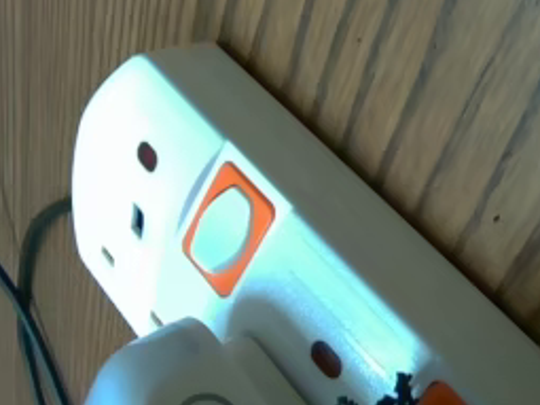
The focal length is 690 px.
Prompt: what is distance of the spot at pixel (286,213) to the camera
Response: 0.119 metres.

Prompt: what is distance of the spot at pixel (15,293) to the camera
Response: 0.327 metres.

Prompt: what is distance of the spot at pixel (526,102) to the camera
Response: 0.095 metres.

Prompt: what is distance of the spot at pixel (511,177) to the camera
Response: 0.101 metres.

